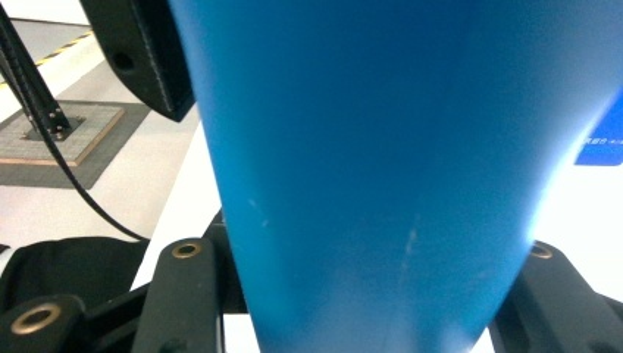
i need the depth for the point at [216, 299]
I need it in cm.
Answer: 6.3 centimetres
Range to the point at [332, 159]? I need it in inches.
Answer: 1.7 inches
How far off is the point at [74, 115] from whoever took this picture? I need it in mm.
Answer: 1606 millimetres
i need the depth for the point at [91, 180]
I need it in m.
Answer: 1.277 metres
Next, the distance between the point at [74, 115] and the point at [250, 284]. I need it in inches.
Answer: 77.7 inches
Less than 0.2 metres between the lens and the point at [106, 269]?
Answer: No
